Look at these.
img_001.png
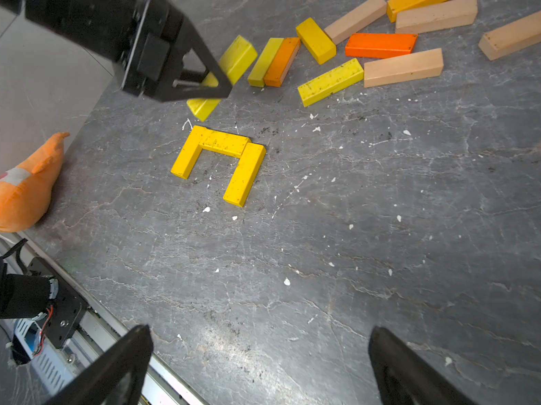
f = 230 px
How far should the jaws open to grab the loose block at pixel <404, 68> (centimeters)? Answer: 3.3
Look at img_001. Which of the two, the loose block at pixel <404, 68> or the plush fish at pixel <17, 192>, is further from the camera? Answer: plush fish
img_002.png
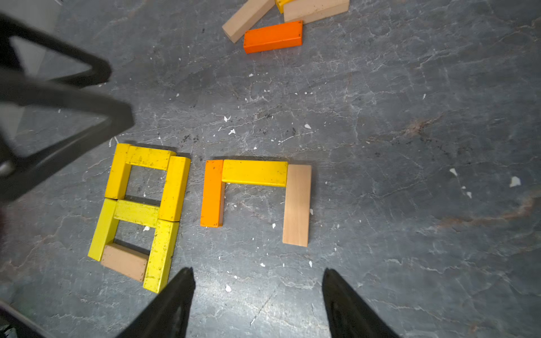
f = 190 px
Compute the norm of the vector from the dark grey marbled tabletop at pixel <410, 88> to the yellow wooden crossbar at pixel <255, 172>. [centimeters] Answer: 21.4
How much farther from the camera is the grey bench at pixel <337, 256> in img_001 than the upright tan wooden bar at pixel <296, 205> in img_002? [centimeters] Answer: 3.6
